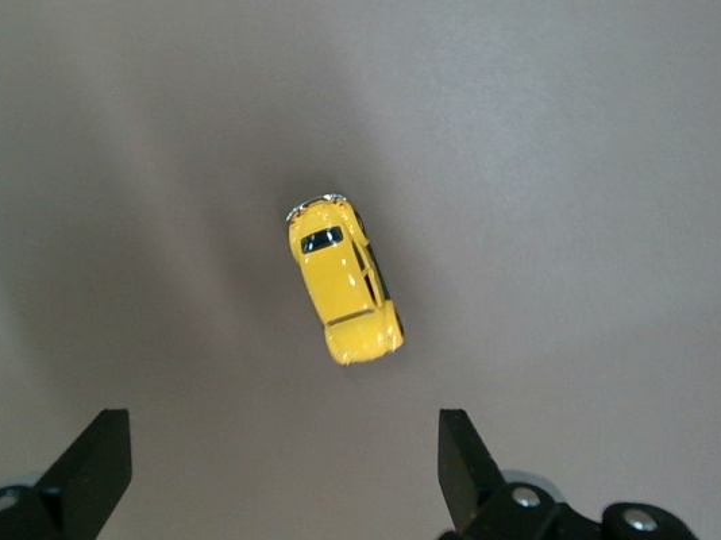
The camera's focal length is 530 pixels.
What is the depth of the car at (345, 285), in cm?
32.8
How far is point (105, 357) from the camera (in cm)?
37.7
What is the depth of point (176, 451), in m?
0.381
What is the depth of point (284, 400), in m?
0.363
